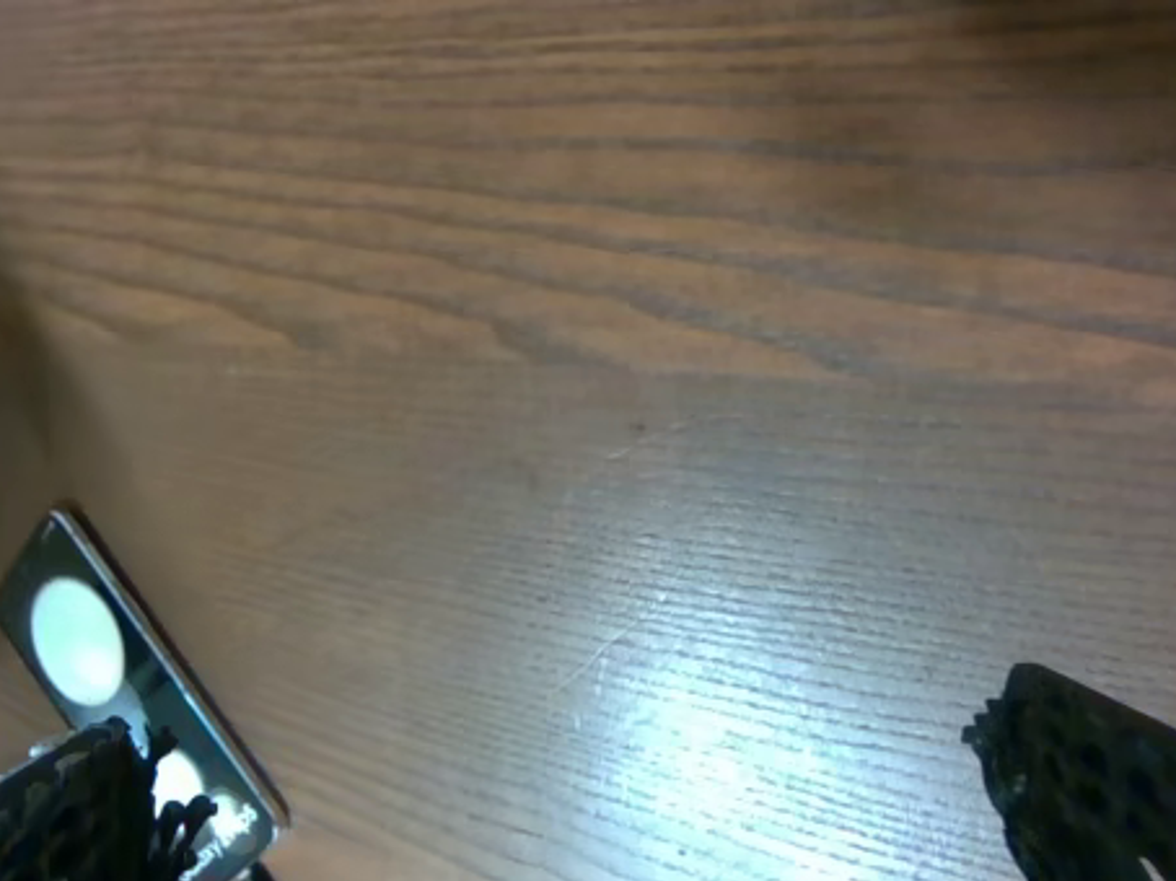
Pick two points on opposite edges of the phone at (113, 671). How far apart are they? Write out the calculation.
Actual span ≈ 16.7 cm
Edge pixels: (26, 542), (248, 870)
Span in pixels = √((248 − 26)² + (870 − 542)²) = 396 px
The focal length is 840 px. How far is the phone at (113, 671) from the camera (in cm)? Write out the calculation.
Distance = focal length × actual span / span in pixels = 840 × 16.7 / 396 = 35.4 cm
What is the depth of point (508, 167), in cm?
25.1
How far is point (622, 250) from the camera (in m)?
0.24
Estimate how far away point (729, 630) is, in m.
0.24
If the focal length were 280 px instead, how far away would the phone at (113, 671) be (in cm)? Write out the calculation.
Distance = focal length × actual span / span in pixels = 280 × 16.7 / 396 = 11.8 cm
